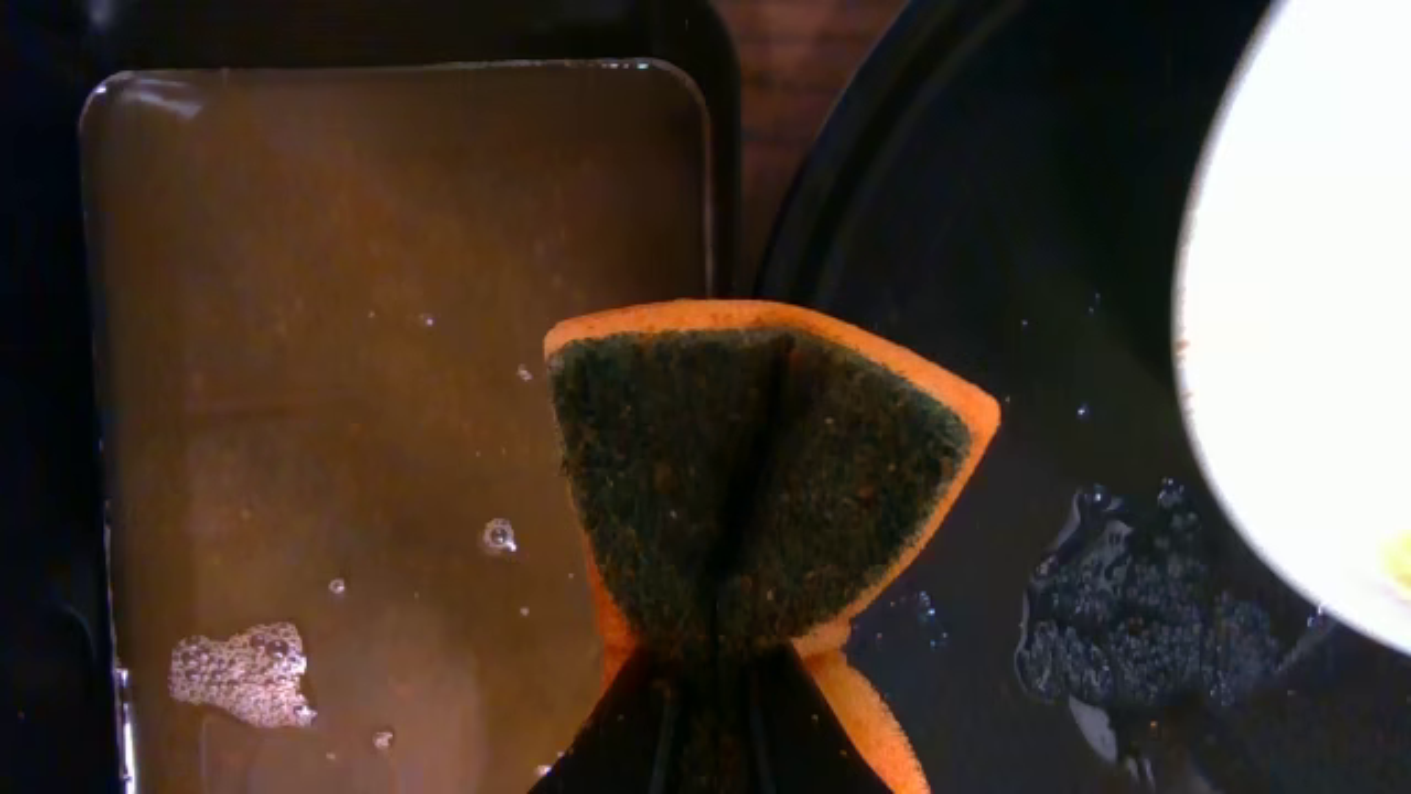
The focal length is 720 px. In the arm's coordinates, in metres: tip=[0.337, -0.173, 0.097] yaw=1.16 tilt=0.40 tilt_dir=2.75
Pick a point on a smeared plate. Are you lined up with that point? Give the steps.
Smeared plate: at (1290, 338)
Spot straight below the gripper: (704, 652)
Offset right in the picture ≈ 0.155 m
Offset up in the picture ≈ 0.046 m
Picture right, in the arm's axes = (cos(yaw), sin(yaw)) = (cos(1.16), sin(1.16)) = (0.399, 0.917)
Picture up, in the arm's axes = (-sin(yaw), cos(yaw)) = (-0.917, 0.399)
Move = offset right × picture right + offset up × picture up = 0.155 × (0.399, 0.917) + 0.046 × (-0.917, 0.399) = (0.020, 0.160) m
Goal = tip + move = (0.337, -0.173) + (0.020, 0.160) = (0.357, -0.013) m
Distance to move = √(0.020² + 0.160²) = 0.161 m
Lined up (within 0.02 m)? 0.161 ≥ 0.02, so no
